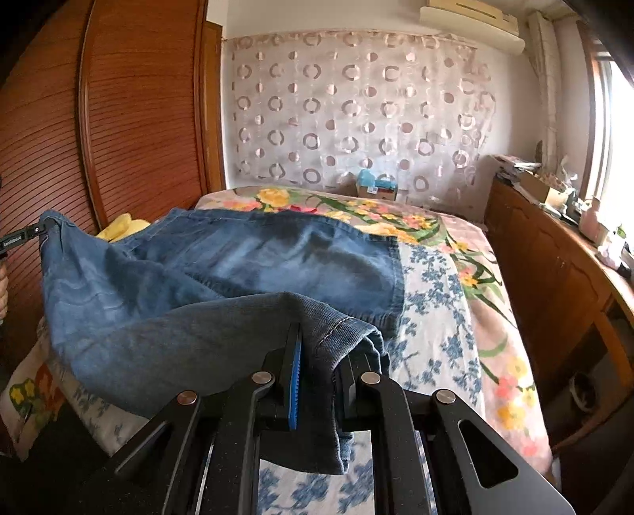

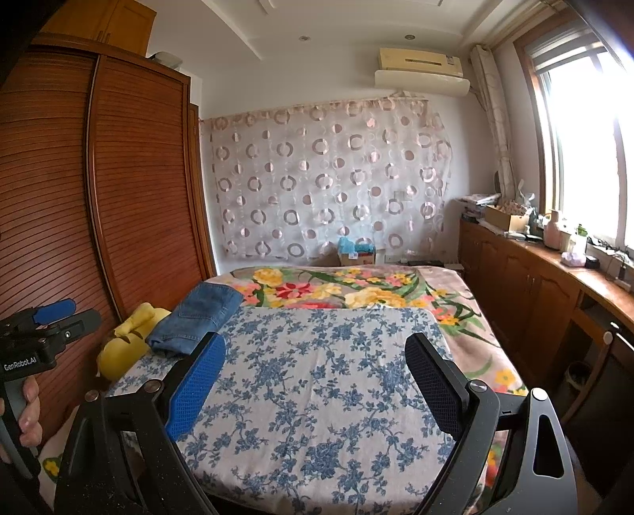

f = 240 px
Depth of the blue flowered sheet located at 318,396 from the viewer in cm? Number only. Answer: 40.6
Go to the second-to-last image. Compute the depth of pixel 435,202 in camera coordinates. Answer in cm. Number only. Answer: 176.6
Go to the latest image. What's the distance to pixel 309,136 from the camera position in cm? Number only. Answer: 190.2
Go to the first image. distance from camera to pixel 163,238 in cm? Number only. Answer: 35.4
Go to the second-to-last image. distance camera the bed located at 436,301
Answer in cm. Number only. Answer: 26.0
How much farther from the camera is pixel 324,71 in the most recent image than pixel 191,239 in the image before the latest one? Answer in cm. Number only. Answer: 131.1
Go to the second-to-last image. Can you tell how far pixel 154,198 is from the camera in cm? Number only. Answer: 95.9
